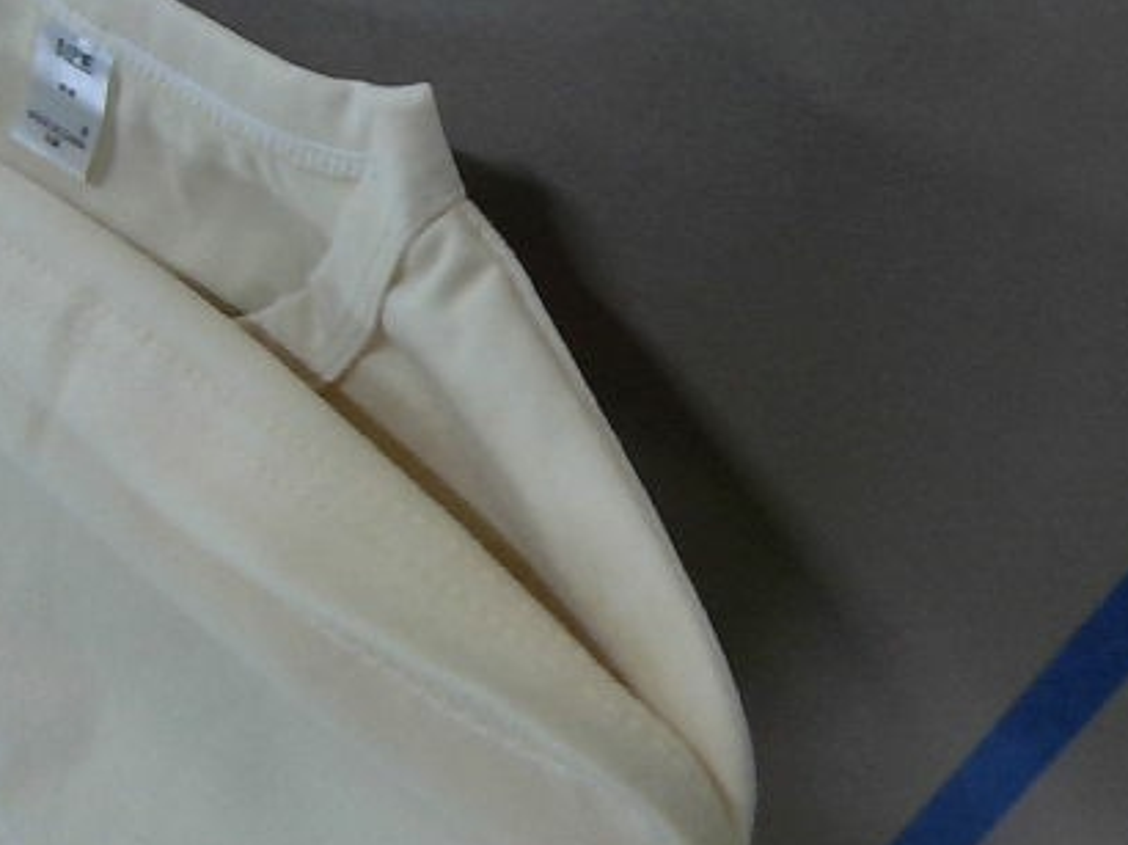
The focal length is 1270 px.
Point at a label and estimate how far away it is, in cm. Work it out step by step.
Pixel: (61, 119)
Endpoints: (49, 160), (83, 36)
Apparent size = √((83 − 49)² + (160 − 36)²) = 129 px
Actual size ≈ 2.5 cm
Distance from the camera = focal length × actual size ÷ apparent size = 1270 × 2.5 ÷ 129 = 24.6 cm
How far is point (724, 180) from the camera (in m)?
0.215
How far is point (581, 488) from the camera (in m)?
0.199
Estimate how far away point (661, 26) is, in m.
0.213
